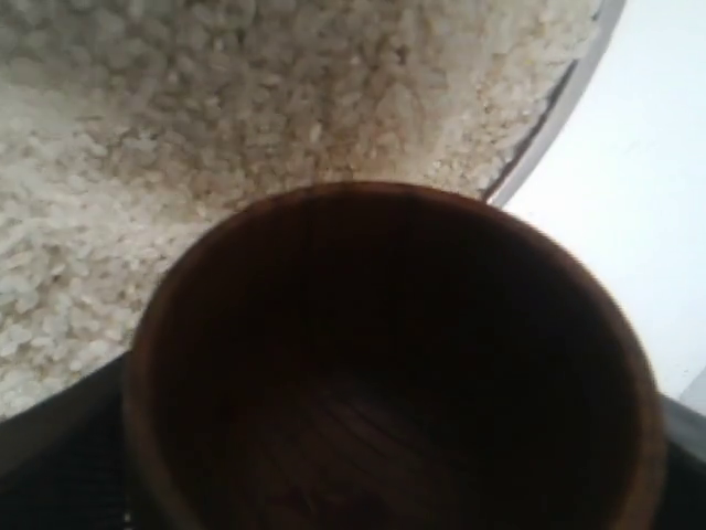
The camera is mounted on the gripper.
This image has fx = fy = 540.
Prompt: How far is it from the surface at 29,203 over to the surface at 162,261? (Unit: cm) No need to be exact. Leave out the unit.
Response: 3

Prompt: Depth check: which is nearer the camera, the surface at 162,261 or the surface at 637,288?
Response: surface at 162,261

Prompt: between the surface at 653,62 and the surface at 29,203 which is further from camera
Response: surface at 653,62

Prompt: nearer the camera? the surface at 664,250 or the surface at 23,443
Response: surface at 23,443

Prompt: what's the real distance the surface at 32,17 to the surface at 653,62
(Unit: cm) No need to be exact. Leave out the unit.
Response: 18

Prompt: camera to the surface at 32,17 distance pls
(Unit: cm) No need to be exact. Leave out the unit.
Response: 10

